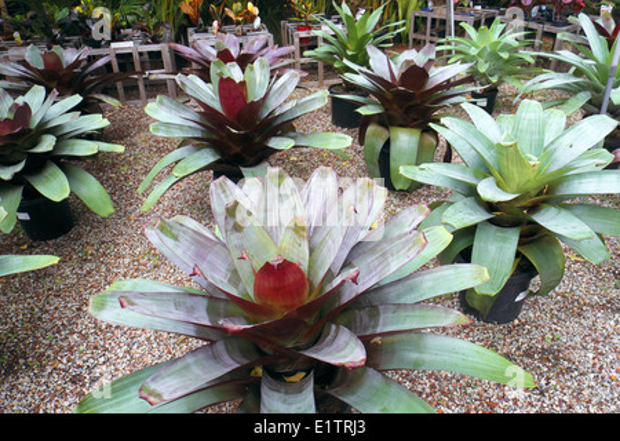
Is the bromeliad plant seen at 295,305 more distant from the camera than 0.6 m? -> yes
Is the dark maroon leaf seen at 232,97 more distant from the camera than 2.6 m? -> no
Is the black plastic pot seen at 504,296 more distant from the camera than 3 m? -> no
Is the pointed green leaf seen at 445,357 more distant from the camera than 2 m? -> no
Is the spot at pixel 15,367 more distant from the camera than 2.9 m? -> no
